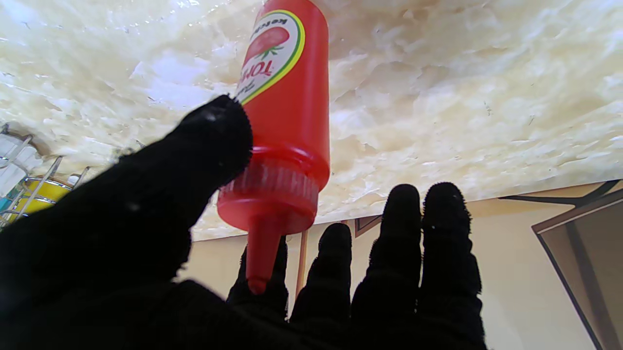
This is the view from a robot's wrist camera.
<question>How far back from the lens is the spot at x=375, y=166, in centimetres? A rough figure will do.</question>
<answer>approx. 29 cm</answer>
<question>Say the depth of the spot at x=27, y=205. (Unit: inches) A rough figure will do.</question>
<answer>approx. 12 in</answer>
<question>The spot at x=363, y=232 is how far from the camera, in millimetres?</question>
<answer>approx. 401 mm</answer>
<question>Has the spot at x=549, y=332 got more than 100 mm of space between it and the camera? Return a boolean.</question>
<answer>true</answer>
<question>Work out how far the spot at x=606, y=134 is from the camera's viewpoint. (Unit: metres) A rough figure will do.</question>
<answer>approx. 0.24 m</answer>
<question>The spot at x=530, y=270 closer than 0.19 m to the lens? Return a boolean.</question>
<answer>false</answer>
